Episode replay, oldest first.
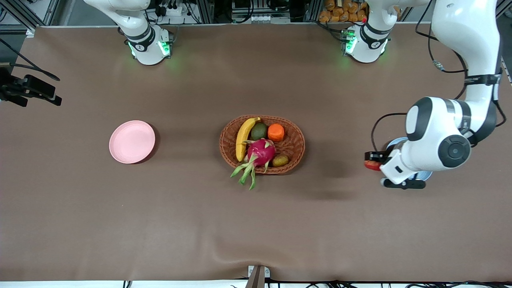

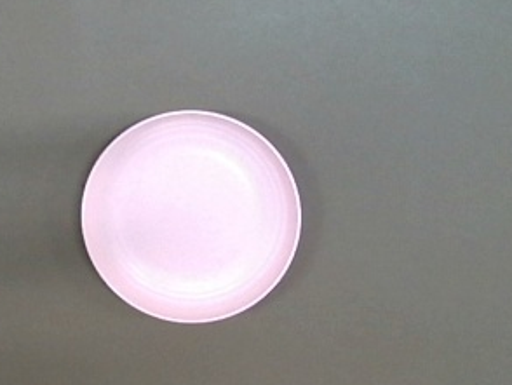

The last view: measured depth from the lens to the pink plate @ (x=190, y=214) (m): 0.615
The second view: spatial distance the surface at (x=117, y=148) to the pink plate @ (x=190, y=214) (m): 0.090
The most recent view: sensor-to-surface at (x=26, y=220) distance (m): 0.618
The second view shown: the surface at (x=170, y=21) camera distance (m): 0.587
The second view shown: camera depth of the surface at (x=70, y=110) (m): 0.598
